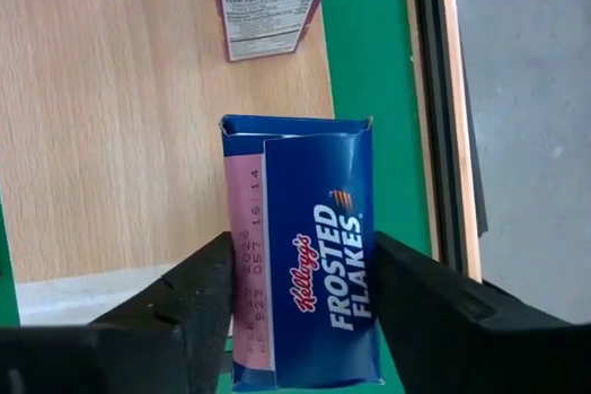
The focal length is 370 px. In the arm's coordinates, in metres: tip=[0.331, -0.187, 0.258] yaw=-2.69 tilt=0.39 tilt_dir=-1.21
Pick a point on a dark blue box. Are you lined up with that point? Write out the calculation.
Dark blue box: at (305, 259)
Spot straight below the gripper: (309, 251)
Error right in the picture ≈ -0.004 m
Error up in the picture ≈ 0.001 m
Picture right, in the arm's axes = (cos(yaw), sin(yaw)) = (cos(-2.69), sin(-2.69)) = (-0.900, -0.436)
Picture up, in the arm's axes = (-sin(yaw), cos(yaw)) = (0.436, -0.900)
Move = error right * picture right + error up * picture up = -0.004 * (-0.900, -0.436) + 0.001 * (0.436, -0.900) = (0.004, 0.001) m
Goal = tip + move = (0.331, -0.187) + (0.004, 0.001) = (0.335, -0.186) m
Distance to move = sqrt(0.004^2 + 0.001^2) = 0.004 m
Lined up (within 0.02 m)? 0.004 < 0.02, so yes
